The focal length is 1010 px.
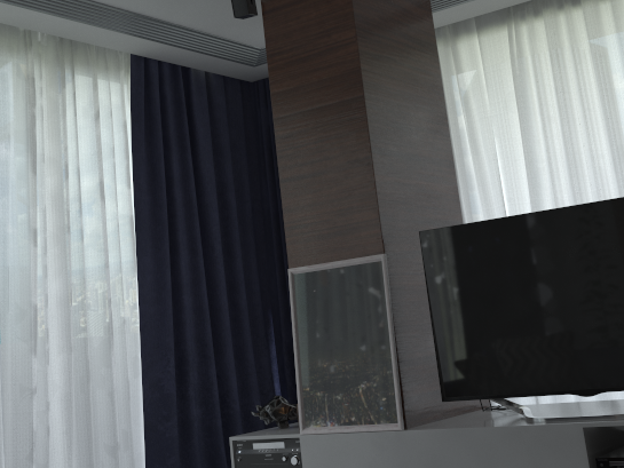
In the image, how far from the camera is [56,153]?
5.09 meters

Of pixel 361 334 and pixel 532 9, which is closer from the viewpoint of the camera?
pixel 361 334

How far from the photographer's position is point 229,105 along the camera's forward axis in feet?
20.8

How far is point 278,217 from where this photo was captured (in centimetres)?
640

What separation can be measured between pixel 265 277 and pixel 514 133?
5.96ft

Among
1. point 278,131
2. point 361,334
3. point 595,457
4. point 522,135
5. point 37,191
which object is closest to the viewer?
point 595,457

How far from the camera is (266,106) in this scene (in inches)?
254

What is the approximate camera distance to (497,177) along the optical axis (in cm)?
564

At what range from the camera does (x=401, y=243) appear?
444 cm

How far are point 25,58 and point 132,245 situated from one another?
115cm

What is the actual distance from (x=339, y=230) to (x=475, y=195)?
60.9 inches

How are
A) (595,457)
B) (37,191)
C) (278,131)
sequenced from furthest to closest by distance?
(37,191) → (278,131) → (595,457)

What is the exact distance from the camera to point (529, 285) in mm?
4105

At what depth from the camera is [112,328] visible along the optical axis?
5.22 meters

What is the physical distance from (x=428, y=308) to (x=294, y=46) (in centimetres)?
132

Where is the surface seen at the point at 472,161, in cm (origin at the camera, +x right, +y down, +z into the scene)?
(91, -41, 576)

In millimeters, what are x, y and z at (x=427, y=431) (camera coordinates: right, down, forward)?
(449, 763, 4121)

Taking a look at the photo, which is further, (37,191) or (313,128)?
(37,191)

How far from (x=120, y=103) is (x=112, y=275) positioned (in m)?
0.94

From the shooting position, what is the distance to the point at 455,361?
4282mm

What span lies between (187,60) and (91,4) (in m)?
1.19

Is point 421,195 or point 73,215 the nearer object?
point 421,195

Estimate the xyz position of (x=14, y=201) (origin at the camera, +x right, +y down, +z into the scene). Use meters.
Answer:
(-1.44, -0.15, 4.89)
